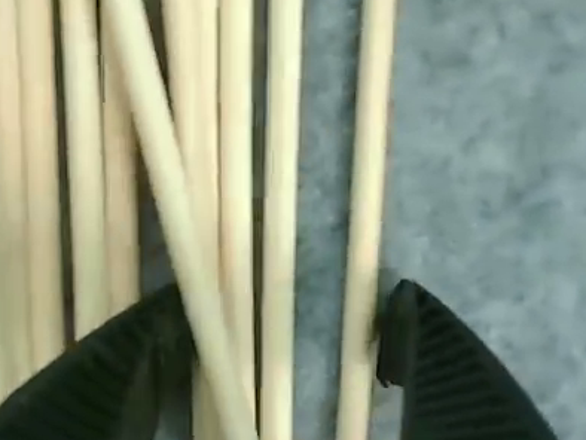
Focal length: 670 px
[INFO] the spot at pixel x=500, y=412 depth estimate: 9.7 centimetres.
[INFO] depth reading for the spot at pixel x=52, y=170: 13.3 centimetres.
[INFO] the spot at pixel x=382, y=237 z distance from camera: 14.3 centimetres.
